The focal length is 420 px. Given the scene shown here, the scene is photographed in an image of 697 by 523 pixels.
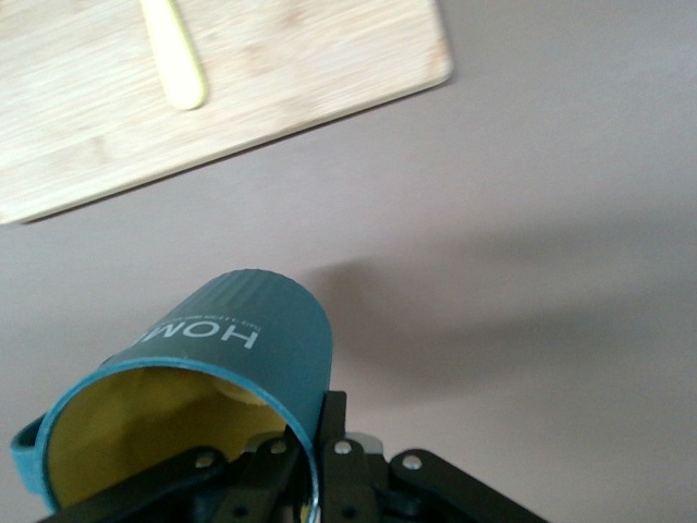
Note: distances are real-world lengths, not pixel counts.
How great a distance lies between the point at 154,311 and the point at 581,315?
0.301m

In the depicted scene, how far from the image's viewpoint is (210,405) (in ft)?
0.650

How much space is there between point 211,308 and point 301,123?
0.527ft

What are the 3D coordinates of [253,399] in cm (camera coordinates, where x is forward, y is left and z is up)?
(20.9, 4.9, -6.8)

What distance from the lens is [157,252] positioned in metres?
0.306

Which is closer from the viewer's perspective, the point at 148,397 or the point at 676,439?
the point at 148,397

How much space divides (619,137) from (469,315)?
0.468ft

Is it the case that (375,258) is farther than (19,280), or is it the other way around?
(19,280)

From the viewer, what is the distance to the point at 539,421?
0.290 m

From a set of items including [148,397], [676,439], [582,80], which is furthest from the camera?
[676,439]

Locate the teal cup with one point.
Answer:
(234, 349)

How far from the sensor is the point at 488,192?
0.270 meters

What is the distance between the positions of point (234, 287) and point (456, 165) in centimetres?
17.1

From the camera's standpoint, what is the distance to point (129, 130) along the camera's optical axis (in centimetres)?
27.5

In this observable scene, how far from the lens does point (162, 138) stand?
0.898 feet

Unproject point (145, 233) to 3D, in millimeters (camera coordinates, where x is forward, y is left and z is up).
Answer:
(305, 150, 21)

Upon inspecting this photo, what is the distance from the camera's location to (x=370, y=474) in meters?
0.111

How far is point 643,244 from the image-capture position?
0.263 metres
